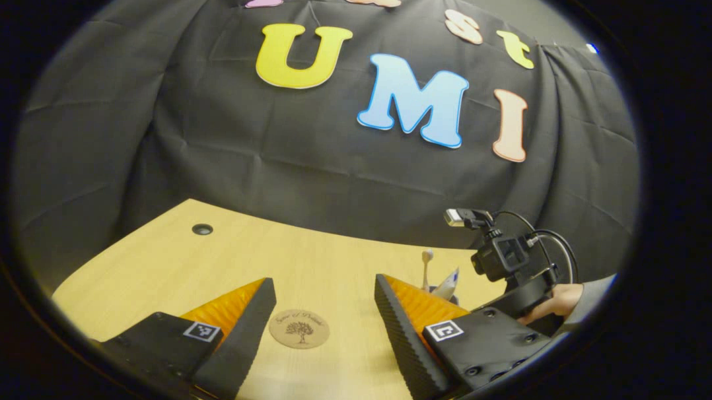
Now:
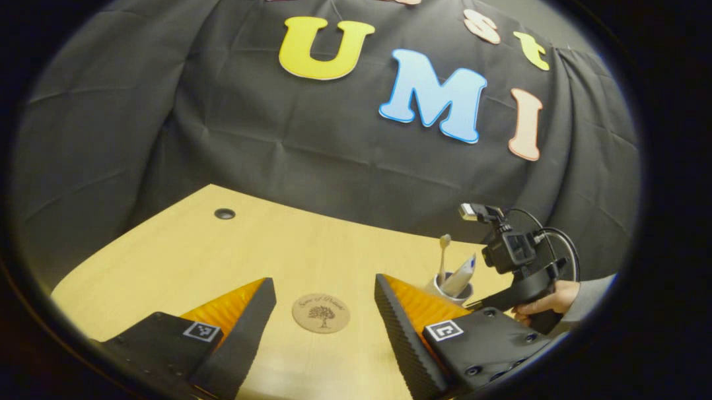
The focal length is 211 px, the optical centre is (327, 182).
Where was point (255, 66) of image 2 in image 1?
[233, 77]
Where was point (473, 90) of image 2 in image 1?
[455, 93]
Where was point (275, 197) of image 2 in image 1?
[255, 209]
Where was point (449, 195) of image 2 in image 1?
[432, 203]
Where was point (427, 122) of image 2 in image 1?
[407, 128]
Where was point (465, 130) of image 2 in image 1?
[447, 134]
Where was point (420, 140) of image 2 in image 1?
[400, 147]
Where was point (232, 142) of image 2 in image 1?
[211, 154]
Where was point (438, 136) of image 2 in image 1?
[419, 142]
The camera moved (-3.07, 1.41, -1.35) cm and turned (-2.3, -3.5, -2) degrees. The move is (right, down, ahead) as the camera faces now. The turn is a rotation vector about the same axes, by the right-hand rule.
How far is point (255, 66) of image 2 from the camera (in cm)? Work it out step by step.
Match in image 1: (233, 77)
Lens distortion: too large to triangulate
Depth ≈ 73.9 cm
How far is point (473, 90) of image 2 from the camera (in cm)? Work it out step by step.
Match in image 1: (455, 93)
Lens distortion: too large to triangulate
Depth ≈ 67.1 cm
